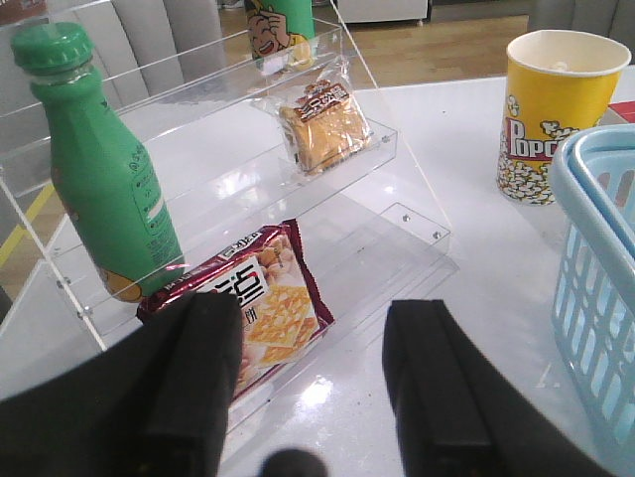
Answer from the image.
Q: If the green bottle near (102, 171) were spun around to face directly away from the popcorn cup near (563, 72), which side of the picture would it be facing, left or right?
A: Left.
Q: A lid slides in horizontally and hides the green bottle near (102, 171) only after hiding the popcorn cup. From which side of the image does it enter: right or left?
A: Right.
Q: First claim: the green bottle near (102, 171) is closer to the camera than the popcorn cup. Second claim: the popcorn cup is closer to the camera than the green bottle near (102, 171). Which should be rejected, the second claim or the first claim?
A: The second claim.
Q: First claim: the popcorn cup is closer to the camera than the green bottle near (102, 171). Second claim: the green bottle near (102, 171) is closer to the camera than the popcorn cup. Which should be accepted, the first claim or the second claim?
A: The second claim.
